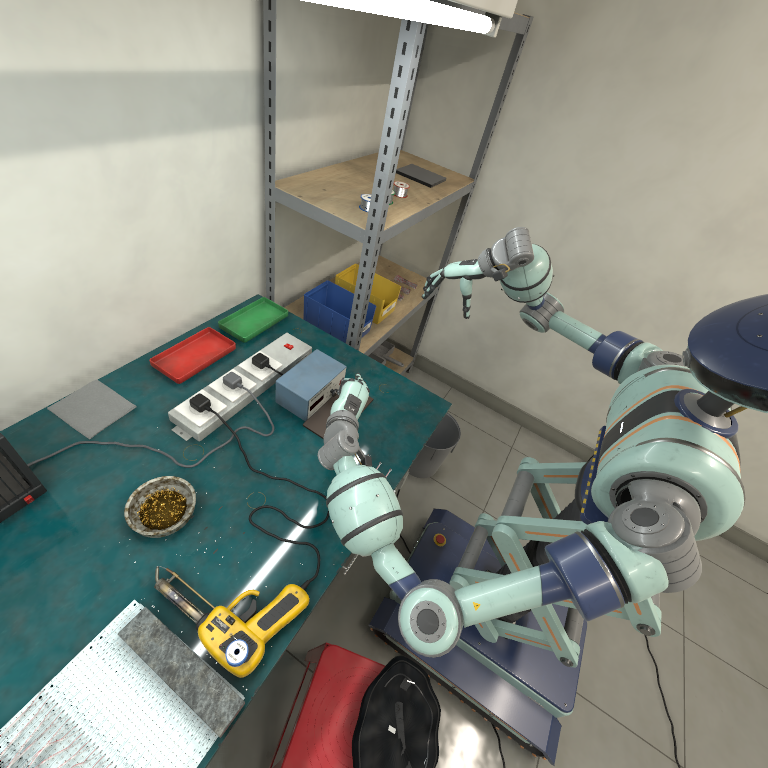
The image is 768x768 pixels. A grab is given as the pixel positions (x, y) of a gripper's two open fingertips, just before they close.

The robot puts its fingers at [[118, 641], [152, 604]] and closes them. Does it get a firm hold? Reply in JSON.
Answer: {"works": false, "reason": "off_balance"}

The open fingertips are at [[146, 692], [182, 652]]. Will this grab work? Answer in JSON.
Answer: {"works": false, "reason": "finger_hits_object"}

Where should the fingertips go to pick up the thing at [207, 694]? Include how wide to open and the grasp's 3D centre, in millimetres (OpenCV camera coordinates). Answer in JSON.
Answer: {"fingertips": [[171, 702], [186, 635]], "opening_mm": 89, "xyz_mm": [-329, 456, 635]}

